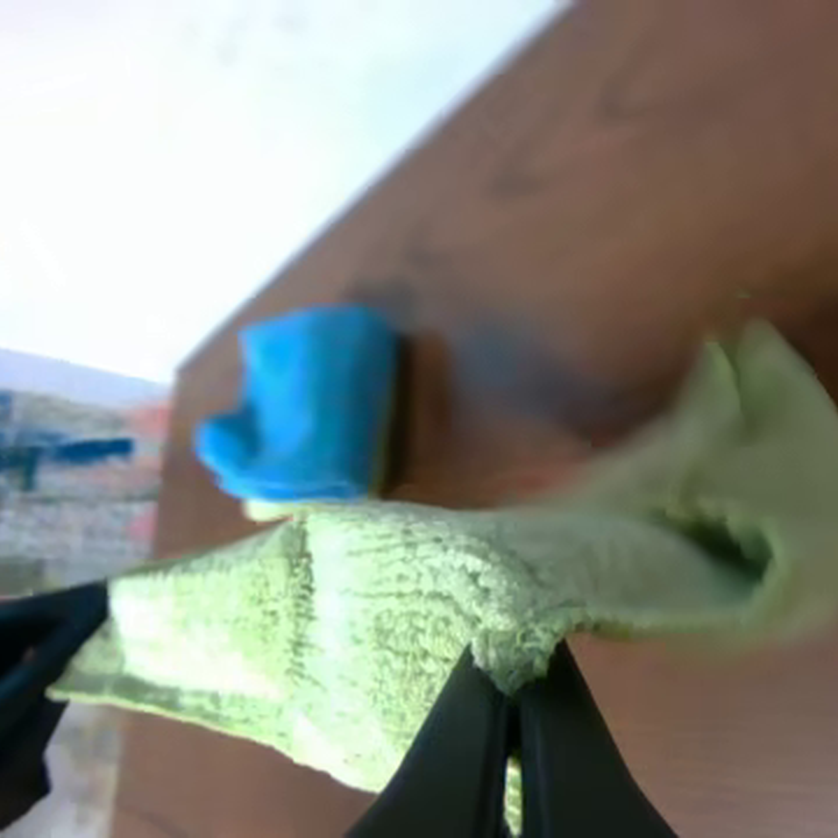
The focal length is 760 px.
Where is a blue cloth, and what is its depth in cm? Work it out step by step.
Pixel: (292, 450)
Edges: (288, 499), (303, 311)
Size in pixels = sqrt((303 - 288)^2 + (499 - 311)^2) = 189 px
Actual size ≈ 13.3 cm
Depth = focal length * actual size / size in pixels = 760 * 13.3 / 189 = 53.5 cm
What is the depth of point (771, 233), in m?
0.321
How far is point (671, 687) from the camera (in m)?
0.314
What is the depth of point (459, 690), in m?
0.077
